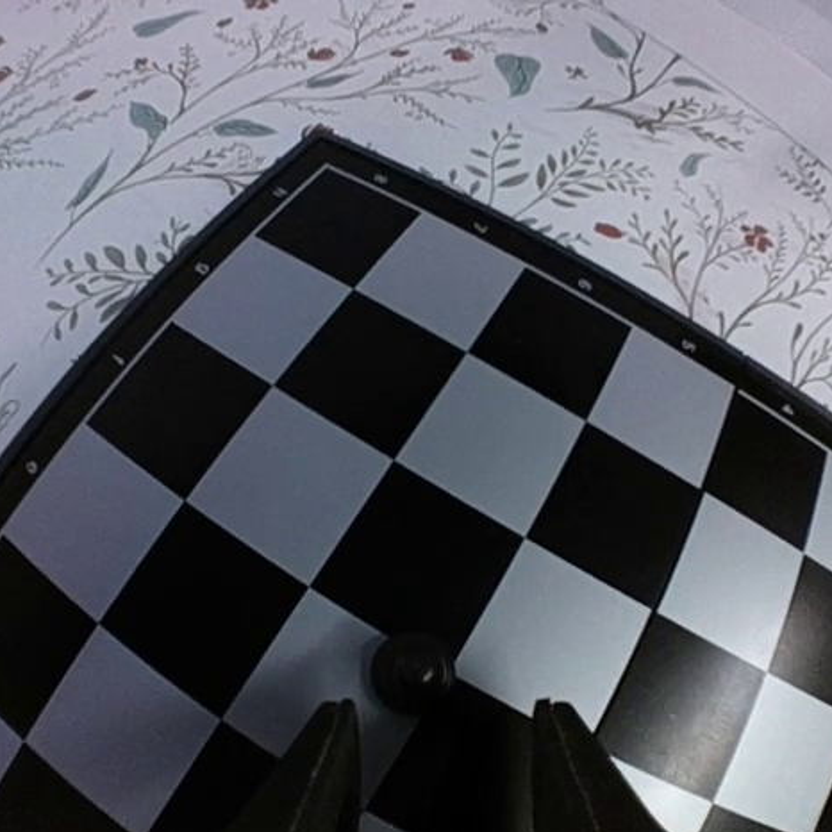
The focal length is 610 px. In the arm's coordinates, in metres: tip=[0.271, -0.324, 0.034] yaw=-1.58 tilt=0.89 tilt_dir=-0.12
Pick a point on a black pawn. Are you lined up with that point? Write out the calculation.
Black pawn: pixel (411, 665)
Where the gripper would land if lowered straight down: (437, 723)
Error right in the picture ~ -0.006 m
Error up in the picture ~ 0.011 m
Picture right, in the arm's axes = (cos(yaw), sin(yaw)) = (cos(-1.58), sin(-1.58)) = (-0.009, -1.000)
Picture up, in the arm's axes = (-sin(yaw), cos(yaw)) = (1.000, -0.009)
Move = error right * picture right + error up * picture up = -0.006 * (-0.009, -1.000) + 0.011 * (1.000, -0.009) = (0.011, 0.006) m
New position = tip + move = (0.271, -0.324) + (0.011, 0.006) = (0.282, -0.318) m
Length of the move = sqrt(0.011**2 + 0.006**2) = 0.013 m
Lined up (within 0.02 m)? 0.013 < 0.02, so yes
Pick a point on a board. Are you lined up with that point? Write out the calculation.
Board: pixel (375, 418)
Where the gripper would land if lowered straight down: (437, 723)
Error right in the picture ~ -0.015 m
Error up in the picture ~ 0.063 m
Picture right, in the arm's axes = (cos(yaw), sin(yaw)) = (cos(-1.58), sin(-1.58)) = (-0.009, -1.000)
Picture up, in the arm's axes = (-sin(yaw), cos(yaw)) = (1.000, -0.009)
Move = error right * picture right + error up * picture up = -0.015 * (-0.009, -1.000) + 0.063 * (1.000, -0.009) = (0.063, 0.014) m
New position = tip + move = (0.271, -0.324) + (0.063, 0.014) = (0.334, -0.310) m
Length of the move = sqrt(0.063**2 + 0.014**2) = 0.065 m
Lined up (within 0.02 m)? 0.065 >= 0.02, so no
